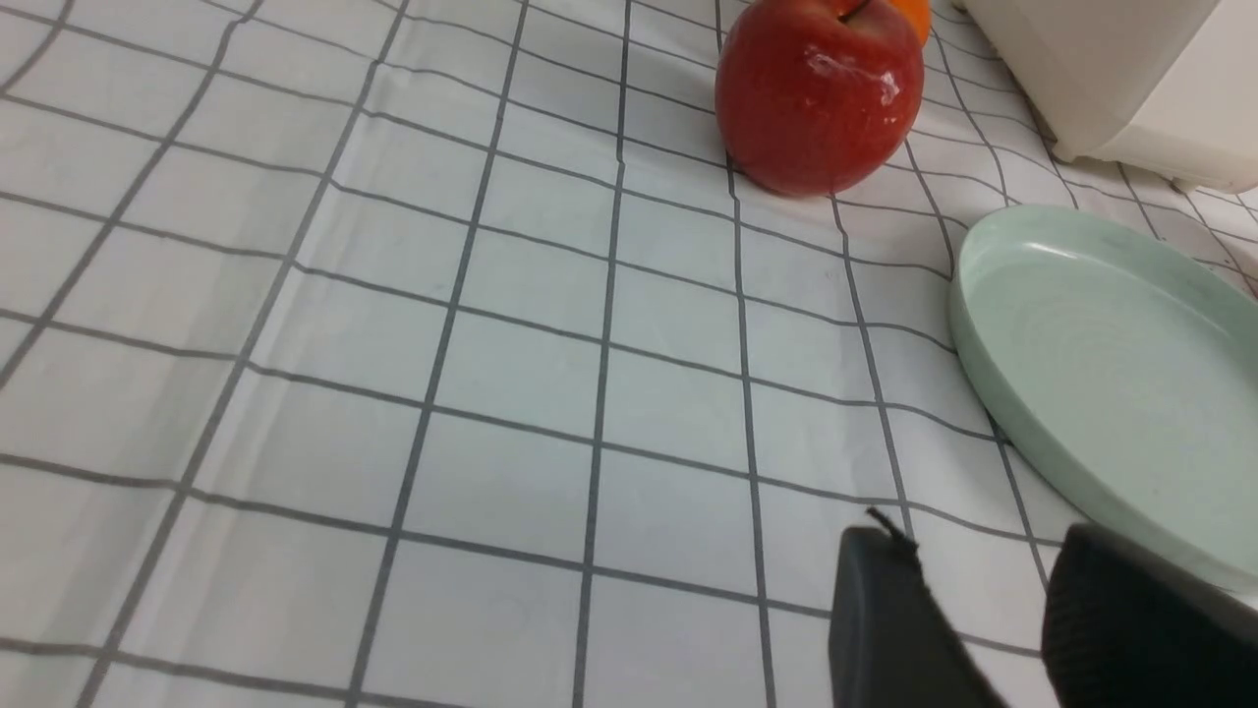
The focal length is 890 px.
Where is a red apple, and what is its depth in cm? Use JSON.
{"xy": [818, 94], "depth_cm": 31.5}
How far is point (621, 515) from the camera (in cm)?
23.1
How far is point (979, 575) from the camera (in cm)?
26.1
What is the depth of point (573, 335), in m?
0.27
